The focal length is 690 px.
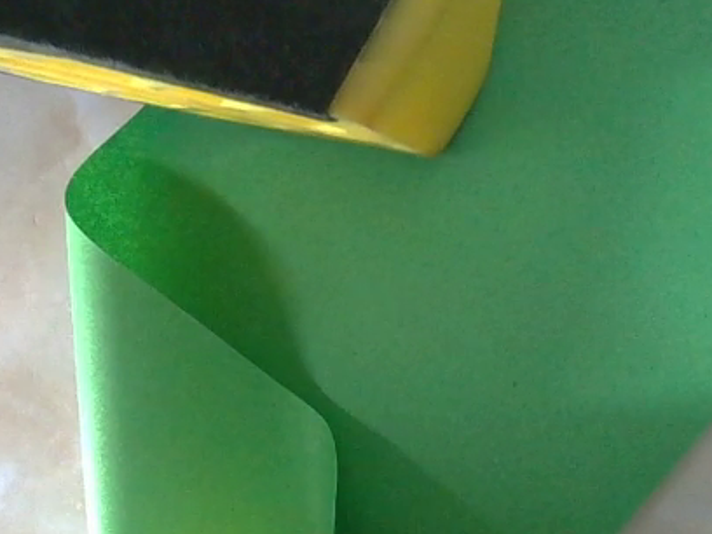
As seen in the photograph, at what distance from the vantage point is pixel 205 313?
4.30 inches

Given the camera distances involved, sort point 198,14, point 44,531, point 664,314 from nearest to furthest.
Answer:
point 198,14
point 664,314
point 44,531

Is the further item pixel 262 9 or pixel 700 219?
pixel 700 219

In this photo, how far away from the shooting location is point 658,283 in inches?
3.54

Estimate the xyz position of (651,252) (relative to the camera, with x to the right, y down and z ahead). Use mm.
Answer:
(38, -2, 91)

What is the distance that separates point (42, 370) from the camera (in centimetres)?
11.9

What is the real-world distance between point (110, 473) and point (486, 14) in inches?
3.41

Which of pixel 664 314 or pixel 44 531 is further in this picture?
pixel 44 531

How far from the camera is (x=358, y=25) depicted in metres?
0.065

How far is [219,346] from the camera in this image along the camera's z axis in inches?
4.20

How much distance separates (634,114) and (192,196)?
0.067 metres

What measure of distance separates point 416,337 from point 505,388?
0.047 feet

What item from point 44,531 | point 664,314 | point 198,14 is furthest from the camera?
point 44,531

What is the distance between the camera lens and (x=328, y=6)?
6.3 centimetres

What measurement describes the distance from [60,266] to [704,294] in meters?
0.103

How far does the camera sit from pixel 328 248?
0.344ft

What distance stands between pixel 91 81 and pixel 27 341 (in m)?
0.066

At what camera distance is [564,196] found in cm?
9.5

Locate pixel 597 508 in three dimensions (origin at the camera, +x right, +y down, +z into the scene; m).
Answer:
(0.031, 0.031, 0.087)

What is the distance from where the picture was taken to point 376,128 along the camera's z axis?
7.1 centimetres

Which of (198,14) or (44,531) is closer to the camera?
(198,14)

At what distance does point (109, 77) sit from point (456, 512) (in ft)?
0.226

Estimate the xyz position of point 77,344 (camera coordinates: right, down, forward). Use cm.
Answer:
(-4.8, 1.3, 11.6)
